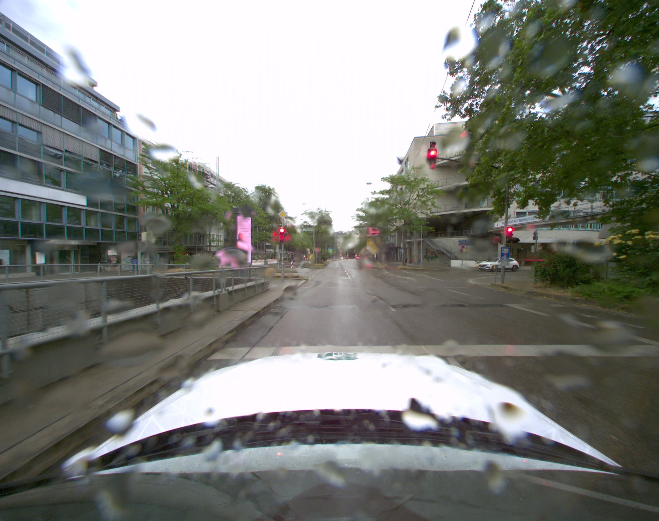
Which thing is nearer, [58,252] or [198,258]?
[58,252]

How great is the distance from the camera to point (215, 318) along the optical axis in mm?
6009

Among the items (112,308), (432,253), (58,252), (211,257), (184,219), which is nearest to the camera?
(112,308)

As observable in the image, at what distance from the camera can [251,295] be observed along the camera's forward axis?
29.7 ft

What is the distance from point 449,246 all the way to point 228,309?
41087 mm

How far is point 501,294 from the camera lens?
10461mm

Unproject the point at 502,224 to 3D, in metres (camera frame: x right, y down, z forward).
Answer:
(20.26, -4.13, 29.75)

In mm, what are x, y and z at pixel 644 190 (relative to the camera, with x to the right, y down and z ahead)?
(15851, -3462, 12597)

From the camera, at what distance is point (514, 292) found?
35.4ft

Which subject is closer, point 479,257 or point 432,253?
point 479,257

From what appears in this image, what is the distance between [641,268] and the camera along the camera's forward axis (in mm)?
7278

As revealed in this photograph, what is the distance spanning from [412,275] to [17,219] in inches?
1326

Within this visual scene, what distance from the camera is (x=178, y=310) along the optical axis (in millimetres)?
4995

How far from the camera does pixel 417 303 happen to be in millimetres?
8539

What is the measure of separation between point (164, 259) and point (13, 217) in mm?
19730

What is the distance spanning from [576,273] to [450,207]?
33105mm

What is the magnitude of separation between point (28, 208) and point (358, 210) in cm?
3964

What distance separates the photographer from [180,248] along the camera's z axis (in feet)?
97.2

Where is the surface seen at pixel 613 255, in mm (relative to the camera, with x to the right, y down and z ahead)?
(8865, -109, 7814)

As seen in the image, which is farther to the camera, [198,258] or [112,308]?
[198,258]

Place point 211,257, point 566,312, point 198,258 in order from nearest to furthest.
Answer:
point 566,312 → point 198,258 → point 211,257

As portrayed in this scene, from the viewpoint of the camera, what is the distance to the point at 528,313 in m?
6.77

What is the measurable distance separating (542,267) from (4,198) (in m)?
35.3
